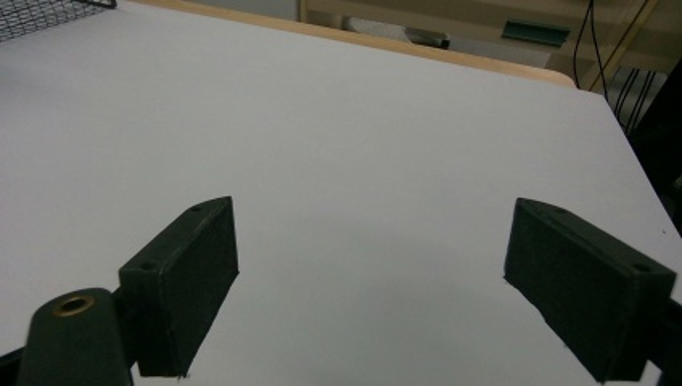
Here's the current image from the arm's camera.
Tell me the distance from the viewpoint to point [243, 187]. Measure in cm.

22.6

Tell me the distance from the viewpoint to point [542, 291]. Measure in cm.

8.7

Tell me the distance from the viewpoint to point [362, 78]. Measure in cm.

35.6

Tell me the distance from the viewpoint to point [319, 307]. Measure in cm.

17.0

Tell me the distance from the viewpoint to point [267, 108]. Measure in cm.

29.9

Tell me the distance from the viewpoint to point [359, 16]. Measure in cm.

139.0

